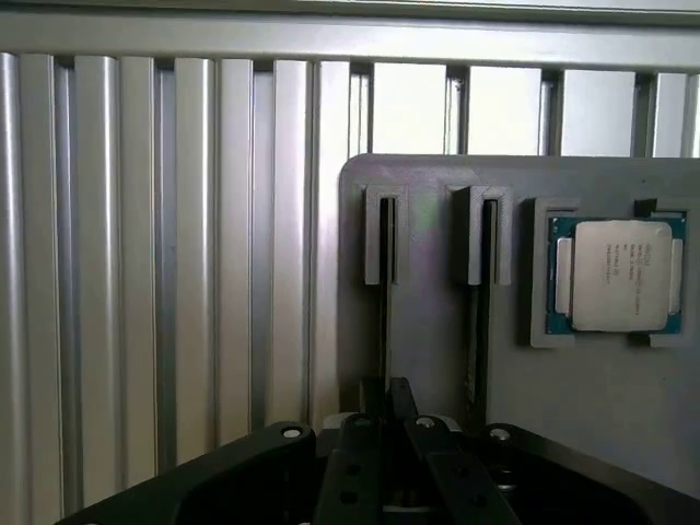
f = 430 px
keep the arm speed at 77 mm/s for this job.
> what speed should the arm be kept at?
77 mm/s
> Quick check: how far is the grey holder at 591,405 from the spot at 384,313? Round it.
About 0.10 m
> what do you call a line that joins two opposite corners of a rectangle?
it's called a diagonal.
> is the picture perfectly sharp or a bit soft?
a bit soft and grainy
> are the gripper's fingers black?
yes, they're black
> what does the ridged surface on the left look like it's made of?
silvery metal, maybe aluminium
